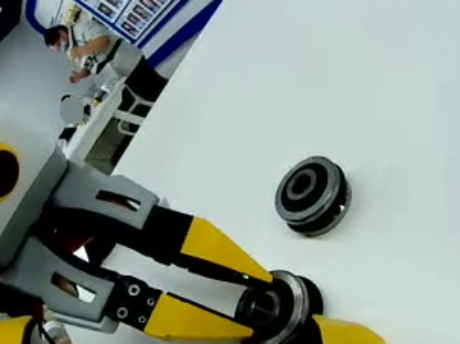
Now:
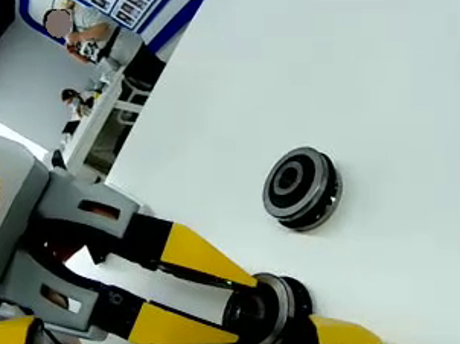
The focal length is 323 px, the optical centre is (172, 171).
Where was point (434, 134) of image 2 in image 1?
[439, 148]
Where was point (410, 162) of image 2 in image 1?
[416, 173]
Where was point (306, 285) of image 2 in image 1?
[317, 285]
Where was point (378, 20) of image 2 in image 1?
[388, 43]
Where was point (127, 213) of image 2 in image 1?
[147, 205]
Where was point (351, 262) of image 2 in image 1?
[359, 264]
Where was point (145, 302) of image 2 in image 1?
[162, 293]
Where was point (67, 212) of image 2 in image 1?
[85, 201]
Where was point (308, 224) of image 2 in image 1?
[317, 229]
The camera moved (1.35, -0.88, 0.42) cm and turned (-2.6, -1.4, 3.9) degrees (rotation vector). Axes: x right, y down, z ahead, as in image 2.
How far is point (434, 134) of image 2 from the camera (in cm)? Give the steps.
Same point in image 1: (439, 148)
Lens distortion: too large to triangulate
Estimated depth ≈ 11.0 cm
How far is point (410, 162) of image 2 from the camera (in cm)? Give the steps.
Same point in image 1: (416, 173)
Lens distortion: too large to triangulate
Estimated depth ≈ 11.8 cm
